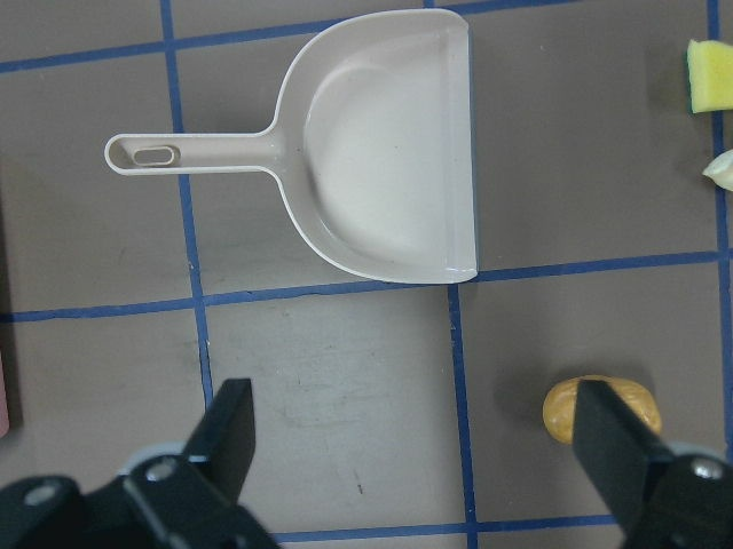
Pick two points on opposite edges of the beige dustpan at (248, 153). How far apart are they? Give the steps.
True size ≈ 31.7 cm
Edges: (105, 159), (471, 145)
Size in the image = √((471 - 105)² + (159 - 145)²) = 366 px
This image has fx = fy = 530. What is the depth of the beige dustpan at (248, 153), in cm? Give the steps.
Distance from the camera = focal length · true size / size in the image = 530 · 31.7 / 366 = 45.9 cm
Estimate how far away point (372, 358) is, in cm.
49.8
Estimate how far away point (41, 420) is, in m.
0.511
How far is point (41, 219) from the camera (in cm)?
51.5
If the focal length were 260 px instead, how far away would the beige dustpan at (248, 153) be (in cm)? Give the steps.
Distance from the camera = focal length · true size / size in the image = 260 · 31.7 / 366 = 22.5 cm
